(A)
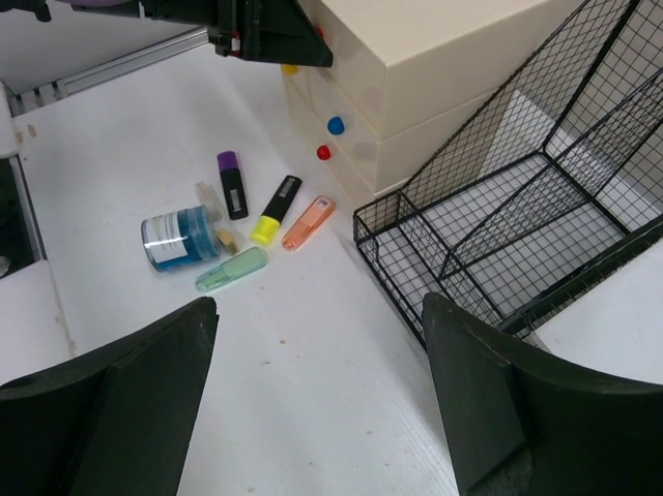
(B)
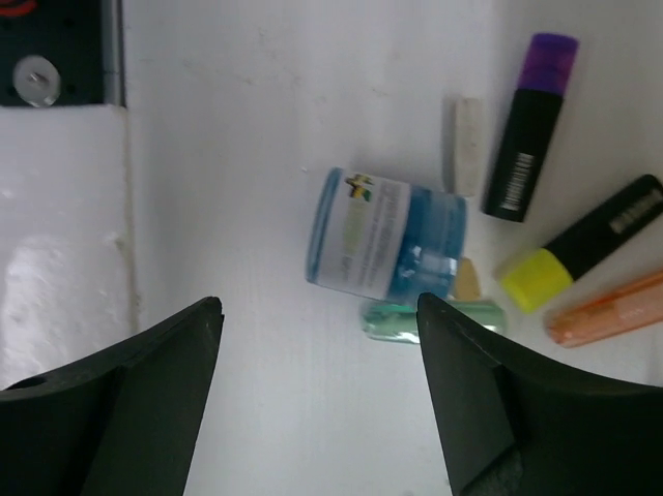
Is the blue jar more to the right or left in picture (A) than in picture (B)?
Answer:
left
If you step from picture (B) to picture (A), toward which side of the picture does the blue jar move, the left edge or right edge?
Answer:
left edge
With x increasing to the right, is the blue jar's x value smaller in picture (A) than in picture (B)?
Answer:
yes
